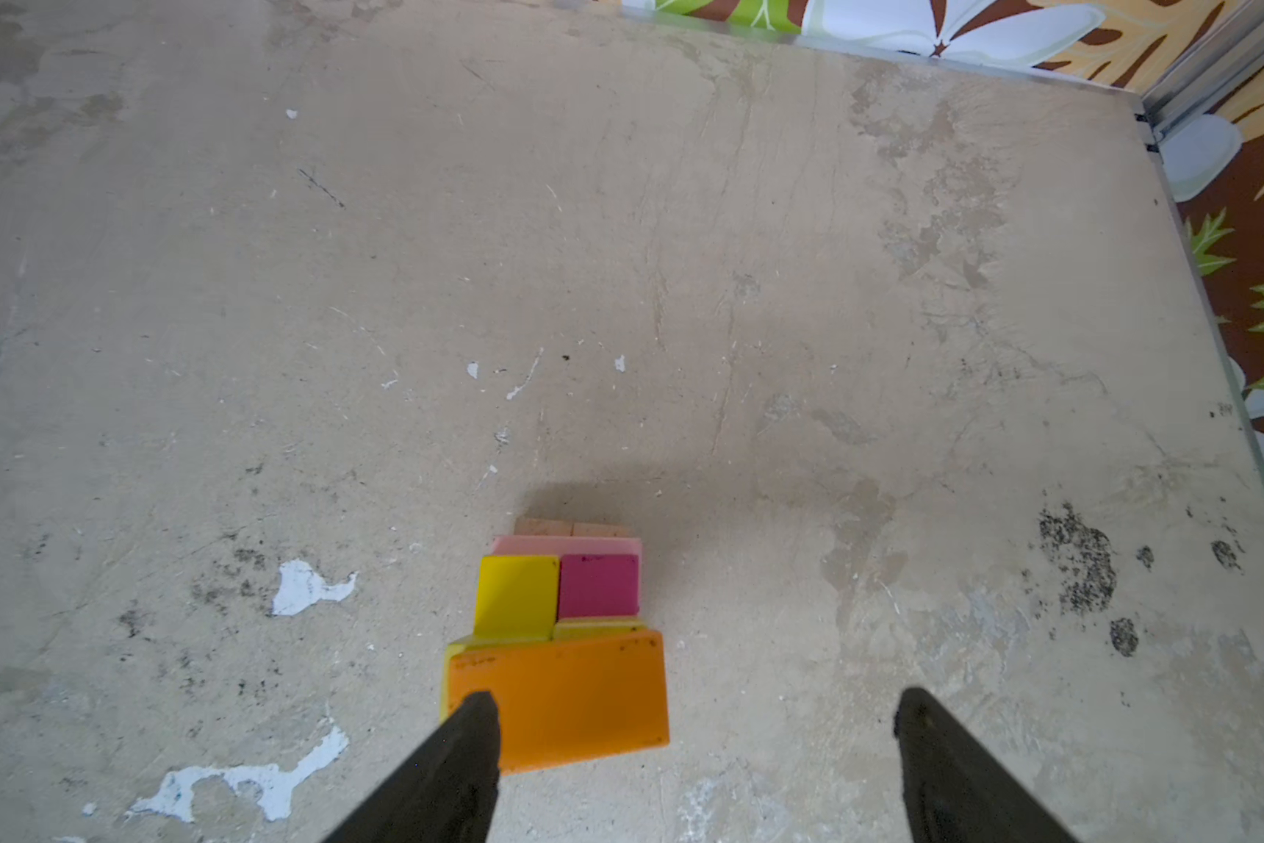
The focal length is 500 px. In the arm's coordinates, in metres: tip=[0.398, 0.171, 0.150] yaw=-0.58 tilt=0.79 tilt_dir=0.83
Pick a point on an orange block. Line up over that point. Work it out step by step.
Orange block: pixel (581, 693)
Where the gripper would land: (659, 683)
Gap right in the picture ~ -0.021 m
Gap up in the picture ~ -0.002 m
Picture right, in the arm's axes = (cos(yaw), sin(yaw)) = (cos(-0.58), sin(-0.58)) = (0.836, -0.548)
Picture up, in the arm's axes = (-sin(yaw), cos(yaw)) = (0.548, 0.836)
Move = gap right * picture right + gap up * picture up = -0.021 * (0.836, -0.548) + (-0.002) * (0.548, 0.836) = (-0.019, 0.010) m
Goal = tip + move = (0.398, 0.171) + (-0.019, 0.010) = (0.379, 0.181) m
Length of the move = sqrt((-0.019)**2 + 0.010**2) = 0.021 m
Lined up before moving (within 0.02 m)? 0.021 >= 0.02, so no
